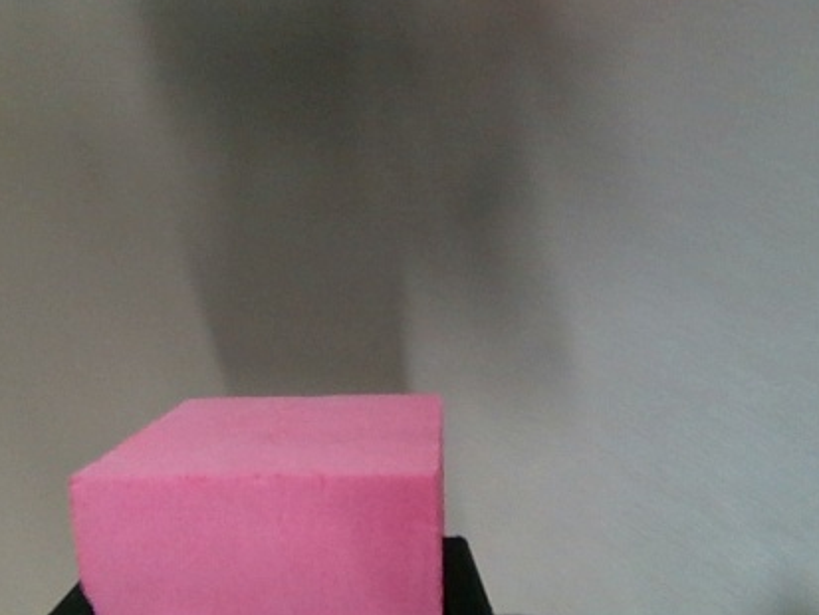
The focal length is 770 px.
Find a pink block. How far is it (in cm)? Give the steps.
Pixel: (260, 534)
Edge pixels: (82, 578), (441, 578)
Size in pixels = 441 - 82 = 359 px
Real size ~ 5.7 cm
Depth = focal length * real size / size in pixels = 770 * 5.7 / 359 = 12.2 cm
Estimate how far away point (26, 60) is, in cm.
27.8
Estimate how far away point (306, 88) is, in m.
0.249
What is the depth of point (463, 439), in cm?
24.4
